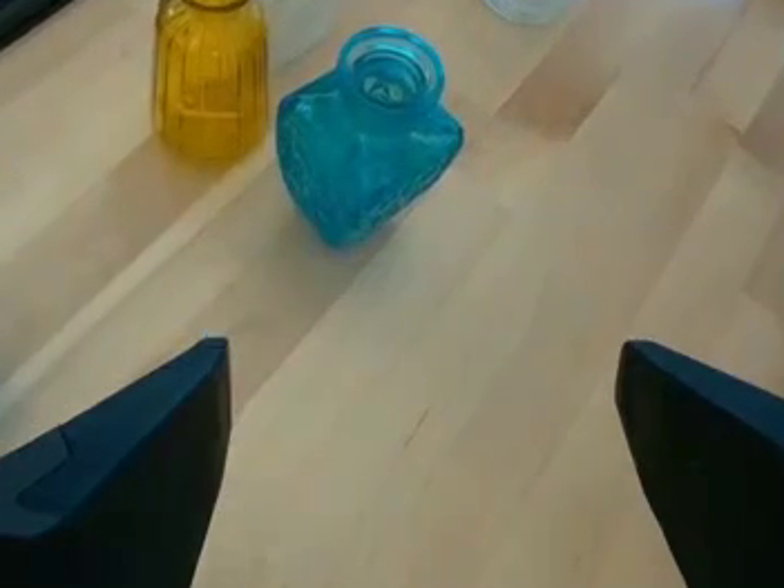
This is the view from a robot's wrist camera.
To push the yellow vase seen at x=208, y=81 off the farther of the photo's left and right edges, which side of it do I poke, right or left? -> left
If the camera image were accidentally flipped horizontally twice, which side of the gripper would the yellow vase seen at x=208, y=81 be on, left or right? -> left
